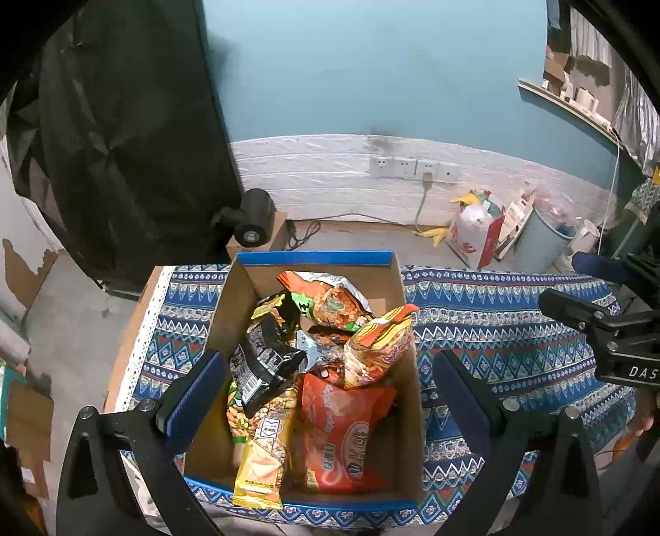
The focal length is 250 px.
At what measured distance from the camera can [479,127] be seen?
64.0 centimetres

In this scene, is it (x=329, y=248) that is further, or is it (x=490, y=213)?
(x=329, y=248)

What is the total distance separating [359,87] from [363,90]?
16 mm

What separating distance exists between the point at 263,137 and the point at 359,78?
15.37 inches

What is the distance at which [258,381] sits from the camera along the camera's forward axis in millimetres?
226

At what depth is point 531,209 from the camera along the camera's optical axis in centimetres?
72.6

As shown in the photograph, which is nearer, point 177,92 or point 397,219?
point 177,92

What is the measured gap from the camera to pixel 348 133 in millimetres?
746

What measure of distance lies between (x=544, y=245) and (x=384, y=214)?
0.701 m

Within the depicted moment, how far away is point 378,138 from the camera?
0.750 m

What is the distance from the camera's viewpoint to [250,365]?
0.240 metres

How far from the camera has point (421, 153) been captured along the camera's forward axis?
769mm

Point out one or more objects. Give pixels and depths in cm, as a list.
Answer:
- open cardboard box (406, 371): 25.2 cm
- teal wall (371, 74): 57.2 cm

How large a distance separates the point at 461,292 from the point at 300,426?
335 mm

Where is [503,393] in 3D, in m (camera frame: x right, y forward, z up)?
(0.273, 0.295, -0.179)

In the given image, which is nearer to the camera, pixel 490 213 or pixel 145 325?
pixel 145 325

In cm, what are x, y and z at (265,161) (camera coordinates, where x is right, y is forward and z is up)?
(-23.5, 84.6, 43.3)

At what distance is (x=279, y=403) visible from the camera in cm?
23.7
